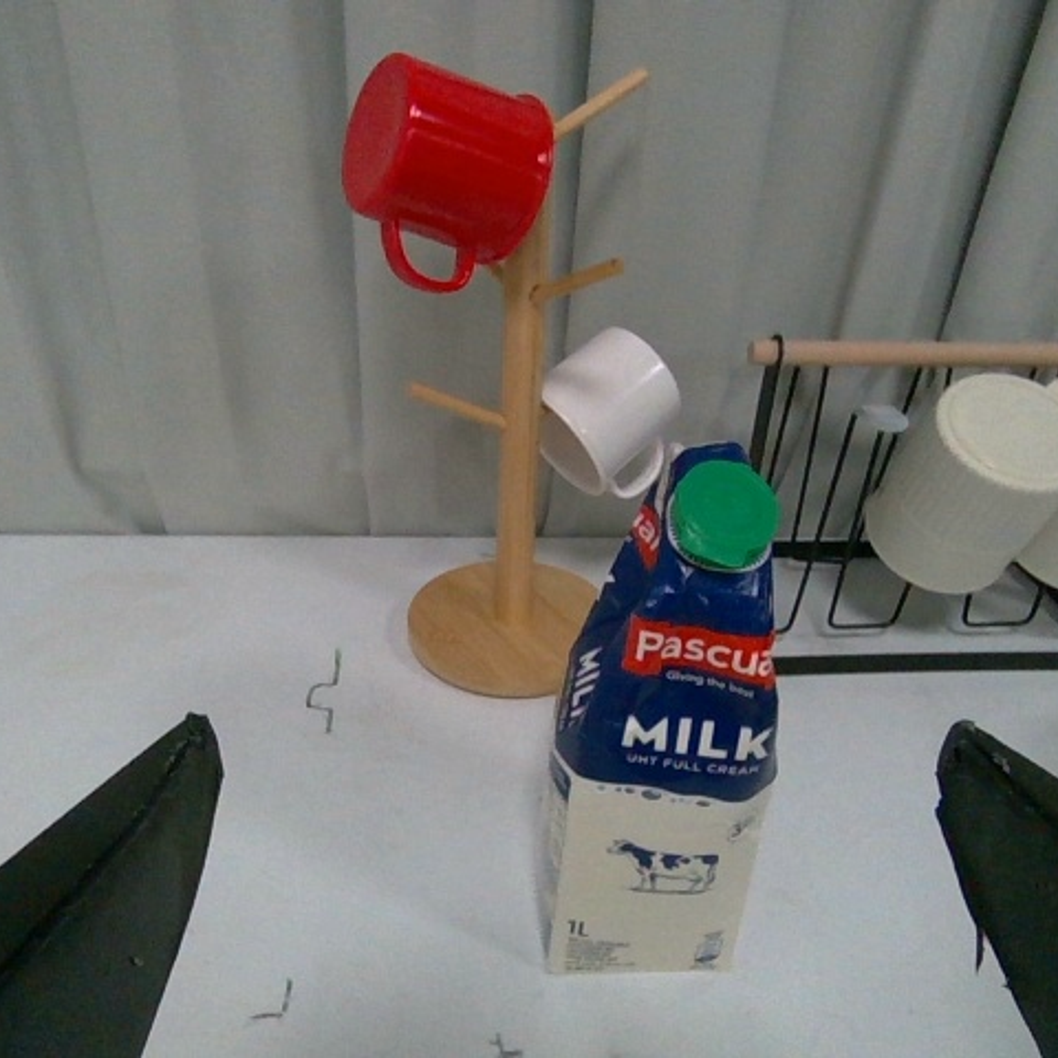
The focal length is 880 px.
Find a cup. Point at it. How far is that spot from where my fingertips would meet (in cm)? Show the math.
Where the fingertips would meet: pixel (559, 728), depth ~ 10.2 cm
Cup: pixel (611, 395), depth ~ 46.3 cm
Ahead = object depth - fingertip depth = 46.3 - 10.2 = 36.1 cm
Right of the fingertips ~ 5.9 cm
Down from the fingertips ~ -9.9 cm
Straight-line distance = sqrt(ahead**2 + right**2 + down**2) = sqrt(36.1**2 + 5.9**2 + (-9.9)**2) = 37.9 cm
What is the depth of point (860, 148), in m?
0.478
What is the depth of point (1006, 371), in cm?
49.5
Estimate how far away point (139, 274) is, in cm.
49.4
